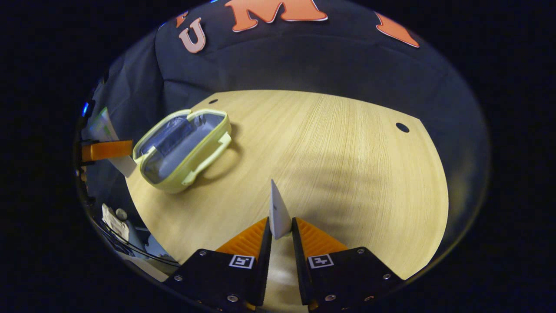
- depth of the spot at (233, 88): 0.667 m
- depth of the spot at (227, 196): 0.267 m
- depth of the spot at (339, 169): 0.279 m
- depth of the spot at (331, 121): 0.387 m
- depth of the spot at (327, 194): 0.247 m
